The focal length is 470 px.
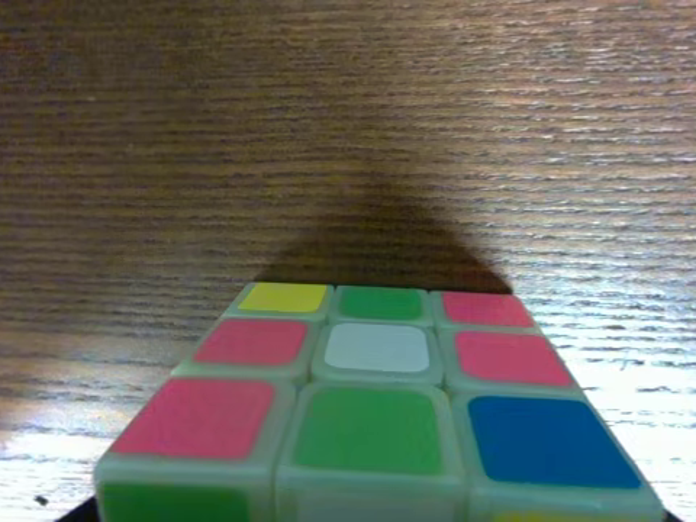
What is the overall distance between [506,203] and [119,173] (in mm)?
78

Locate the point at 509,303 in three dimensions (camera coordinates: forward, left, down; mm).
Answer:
(93, -32, 8)

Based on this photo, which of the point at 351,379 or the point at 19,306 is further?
the point at 19,306

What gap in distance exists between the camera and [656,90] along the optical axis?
8.4 centimetres

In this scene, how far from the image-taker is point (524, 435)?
0.055 meters

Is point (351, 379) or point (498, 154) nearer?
point (351, 379)

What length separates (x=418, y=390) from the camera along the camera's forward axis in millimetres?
63

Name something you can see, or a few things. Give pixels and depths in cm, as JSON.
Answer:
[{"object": "colour-tiled puzzle cube", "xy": [376, 421], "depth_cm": 5.7}]

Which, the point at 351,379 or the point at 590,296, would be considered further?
the point at 590,296

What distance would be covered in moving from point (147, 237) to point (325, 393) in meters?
0.059

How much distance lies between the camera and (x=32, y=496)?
122 millimetres

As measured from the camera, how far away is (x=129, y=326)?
0.106 metres

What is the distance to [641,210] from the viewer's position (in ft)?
0.298

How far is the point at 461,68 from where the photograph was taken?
8.6 cm

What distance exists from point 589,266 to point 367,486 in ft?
0.230

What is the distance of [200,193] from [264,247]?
0.055ft

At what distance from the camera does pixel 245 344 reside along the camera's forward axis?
0.074 meters

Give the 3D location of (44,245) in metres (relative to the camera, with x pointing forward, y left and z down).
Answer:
(0.102, 0.066, -0.003)
